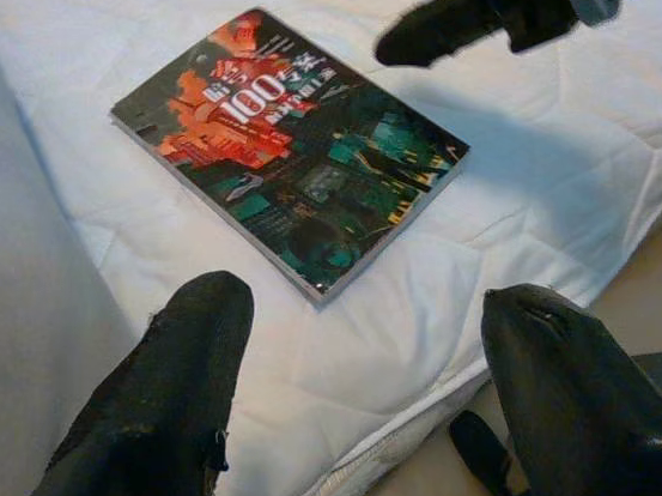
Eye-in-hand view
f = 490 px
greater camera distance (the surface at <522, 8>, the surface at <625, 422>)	the surface at <522, 8>
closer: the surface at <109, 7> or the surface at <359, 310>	the surface at <359, 310>
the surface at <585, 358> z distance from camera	7cm
